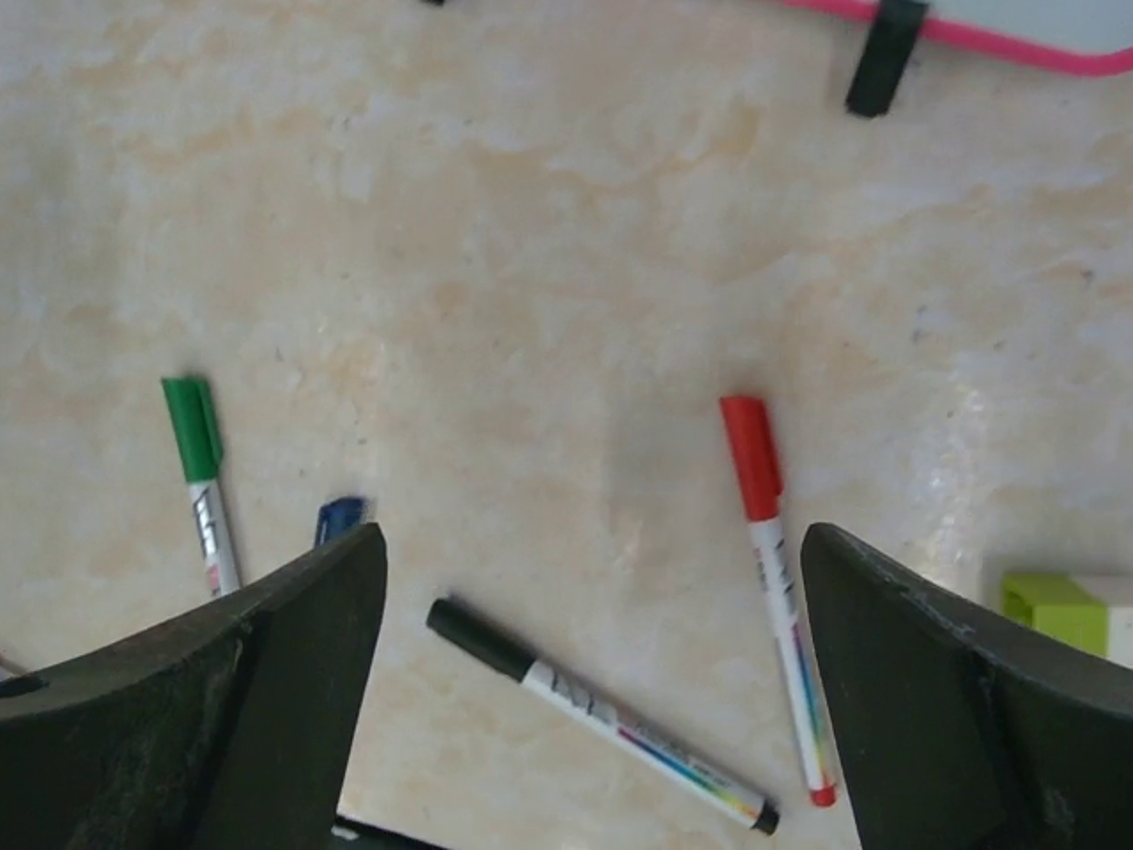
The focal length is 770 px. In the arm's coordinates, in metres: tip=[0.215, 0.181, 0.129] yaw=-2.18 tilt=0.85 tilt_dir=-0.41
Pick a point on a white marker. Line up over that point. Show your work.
White marker: pixel (455, 624)
Going straight down, the gripper lands at: (673, 475)
Error right in the picture ≈ -0.078 m
Error up in the picture ≈ -0.057 m
Picture right, in the arm's axes = (cos(yaw), sin(yaw)) = (cos(-2.18), sin(-2.18)) = (-0.572, -0.820)
Picture up, in the arm's axes = (-sin(yaw), cos(yaw)) = (0.820, -0.572)
Move = error right · picture right + error up · picture up = -0.078 · (-0.572, -0.820) + (-0.057) · (0.820, -0.572) = (-0.002, 0.097) m
New position = tip + move = (0.215, 0.181) + (-0.002, 0.097) = (0.213, 0.278) m
Distance to move = √((-0.002)² + 0.097²) = 0.097 m
Lined up already (within 0.02 m)? 0.097 ≥ 0.02, so no
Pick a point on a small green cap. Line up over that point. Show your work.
Small green cap: pixel (190, 399)
Going straight down, the gripper lands at: (673, 475)
Error right in the picture ≈ -0.186 m
Error up in the picture ≈ 0.024 m
Picture right, in the arm's axes = (cos(yaw), sin(yaw)) = (cos(-2.18), sin(-2.18)) = (-0.572, -0.820)
Picture up, in the arm's axes = (-sin(yaw), cos(yaw)) = (0.820, -0.572)
Move = error right · picture right + error up · picture up = -0.186 · (-0.572, -0.820) + 0.024 · (0.820, -0.572) = (0.126, 0.139) m
New position = tip + move = (0.215, 0.181) + (0.126, 0.139) = (0.341, 0.320) m
Distance to move = √(0.126² + 0.139²) = 0.188 m
Lined up already (within 0.02 m)? 0.188 ≥ 0.02, so no
